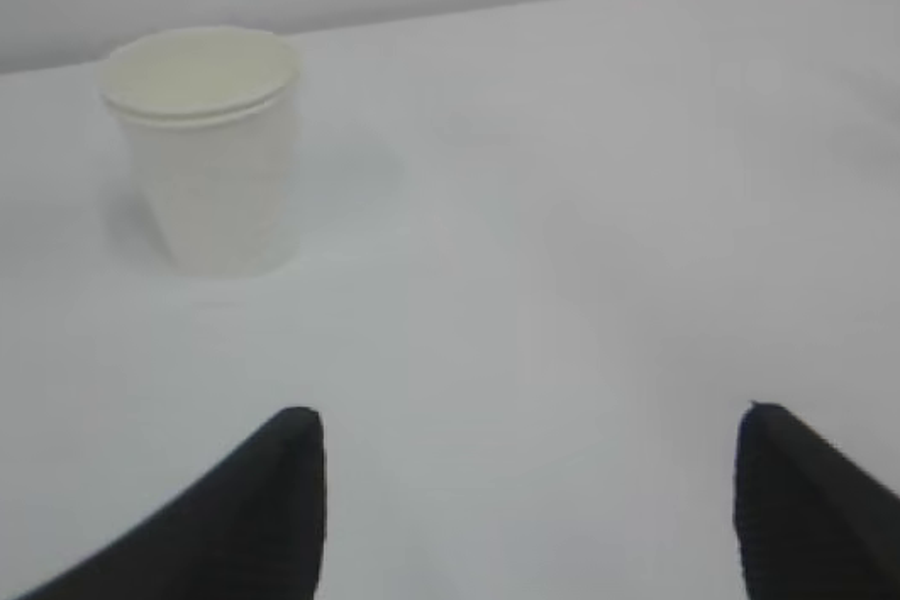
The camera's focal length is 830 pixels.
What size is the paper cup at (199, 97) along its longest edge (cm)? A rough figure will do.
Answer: 10
